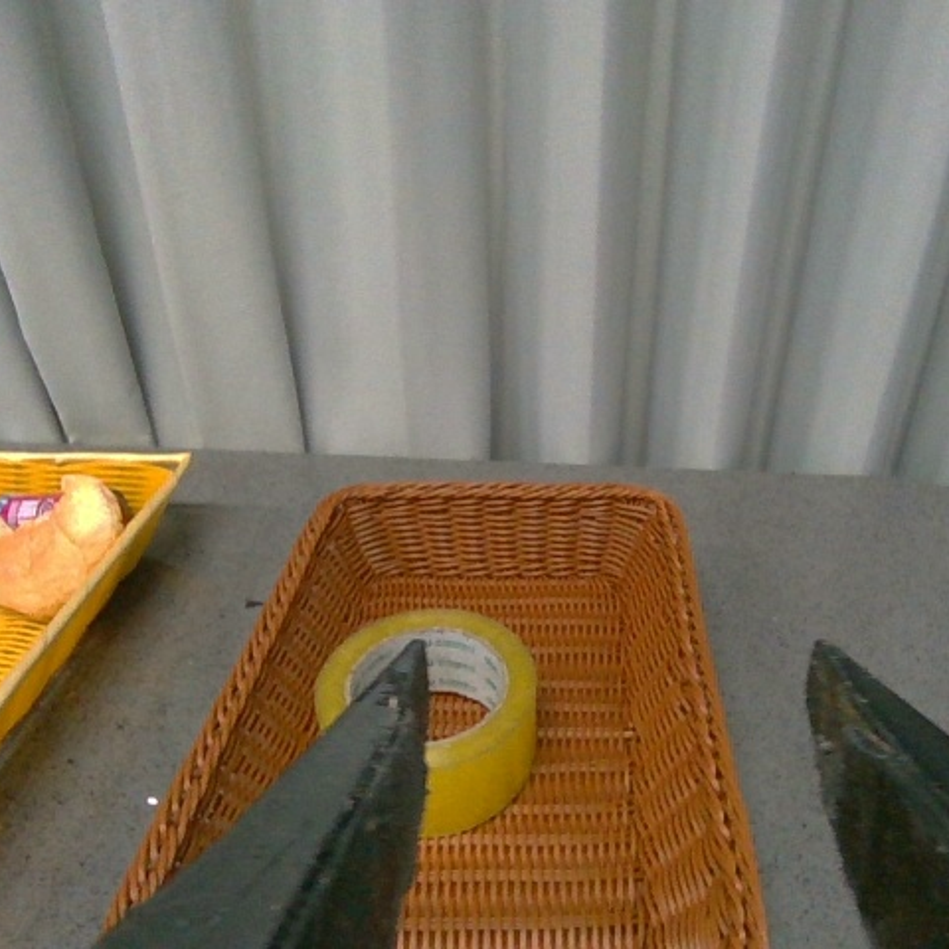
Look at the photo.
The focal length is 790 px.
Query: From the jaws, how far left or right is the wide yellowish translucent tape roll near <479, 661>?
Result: 1.6 inches left.
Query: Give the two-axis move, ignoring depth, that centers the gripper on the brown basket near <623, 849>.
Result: 1.3 inches right and 10.6 inches down.
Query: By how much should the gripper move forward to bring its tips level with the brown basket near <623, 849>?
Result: Roughly 6.4 inches.
